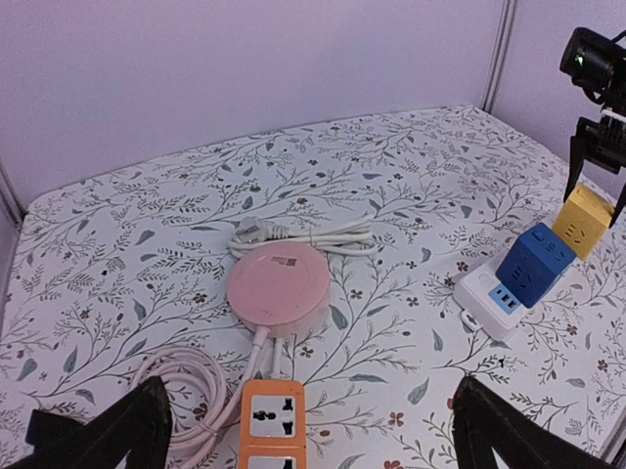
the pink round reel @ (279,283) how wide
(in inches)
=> 3.8 in
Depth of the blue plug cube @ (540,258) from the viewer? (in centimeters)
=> 27.3 cm
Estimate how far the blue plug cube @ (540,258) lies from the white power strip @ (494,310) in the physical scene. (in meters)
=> 0.071 m
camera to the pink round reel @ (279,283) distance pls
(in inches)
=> 12.2 in
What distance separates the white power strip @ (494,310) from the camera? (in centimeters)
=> 29.9 cm
